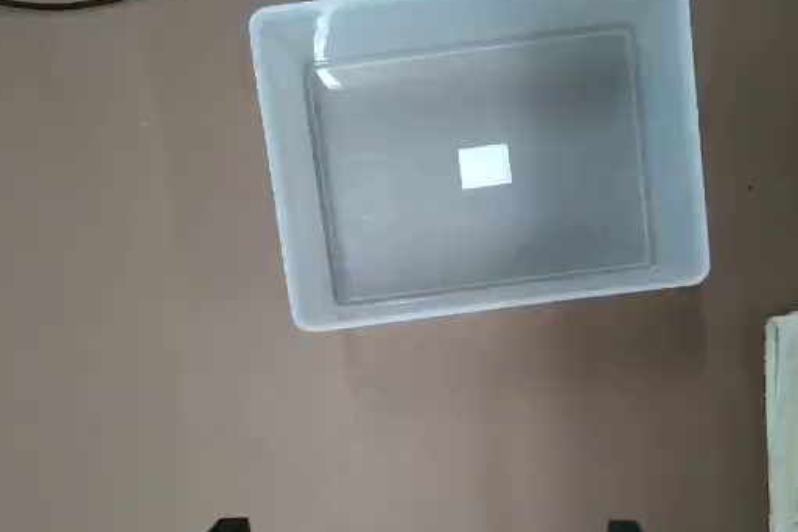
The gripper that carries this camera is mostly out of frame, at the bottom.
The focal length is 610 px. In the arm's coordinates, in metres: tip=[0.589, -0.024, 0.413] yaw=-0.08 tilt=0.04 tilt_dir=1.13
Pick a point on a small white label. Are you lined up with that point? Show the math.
Small white label: at (484, 165)
Spot straight below the gripper: (457, 346)
Gap right in the image ≈ 0.025 m
Gap up in the image ≈ 0.167 m
Image right, in the arm's axes = (cos(yaw), sin(yaw)) = (cos(-0.08), sin(-0.08)) = (0.997, -0.080)
Image up, in the arm's axes = (-sin(yaw), cos(yaw)) = (0.080, 0.997)
Move = gap right · image right + gap up · image up = 0.025 · (0.997, -0.080) + 0.167 · (0.080, 0.997) = (0.038, 0.164) m
Goal = tip + move = (0.589, -0.024) + (0.038, 0.164) = (0.627, 0.140) m
Distance to move = √(0.038² + 0.164²) = 0.168 m
Lined up (within 0.02 m)? 0.168 ≥ 0.02, so no
